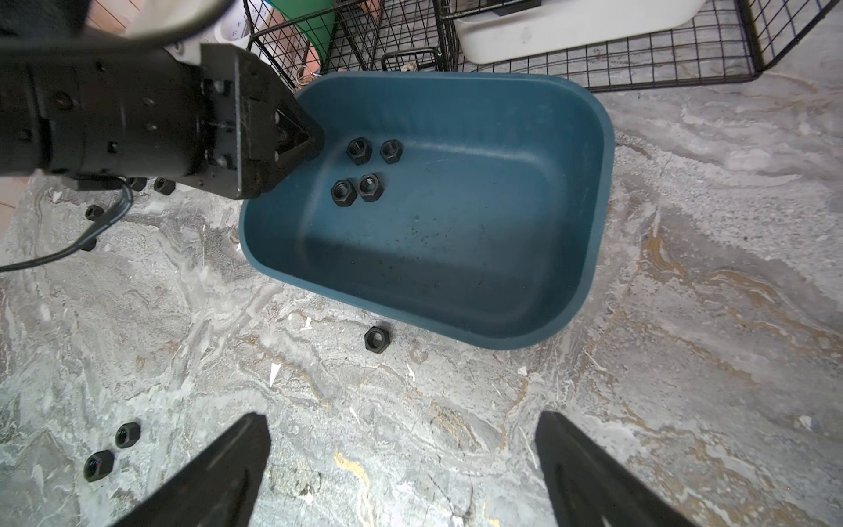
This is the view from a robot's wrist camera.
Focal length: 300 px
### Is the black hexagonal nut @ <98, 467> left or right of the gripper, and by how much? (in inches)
11.5 inches left, roughly.

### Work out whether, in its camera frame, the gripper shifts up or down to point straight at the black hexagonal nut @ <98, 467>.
Needs to go down.

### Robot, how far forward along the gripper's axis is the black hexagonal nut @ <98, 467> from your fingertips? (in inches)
4.0 inches or so.

